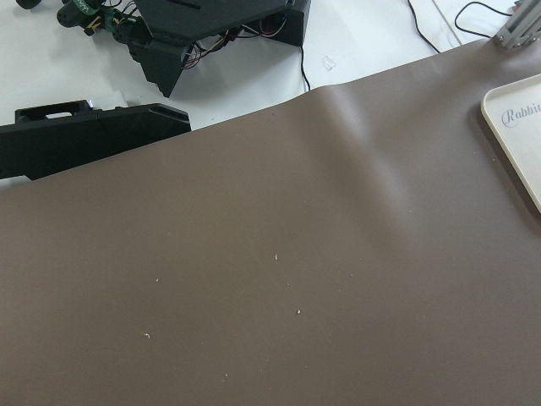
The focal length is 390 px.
### Determine whether pixel column 436, row 81 is positioned at a distance of less than 50cm from the camera. Return JSON.
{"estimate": false}

### Which has more distance from the camera: pixel column 133, row 182 or pixel column 336, row 65? Return JSON.
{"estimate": "pixel column 336, row 65"}

### Not the pixel distance, the real one: how far is pixel column 347, row 317 from pixel column 336, row 65 (cm)? Return JSON.
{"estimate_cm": 46.3}

### Is pixel column 193, row 142 less than 80cm away from where the picture was taken? Return JSON.
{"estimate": true}

### For this image, determine the depth of pixel column 472, row 382. Use cm. Return JSON.
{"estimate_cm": 46.5}

### Need depth of pixel column 347, row 317 from the camera. Use cm. Return JSON.
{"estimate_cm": 47.7}

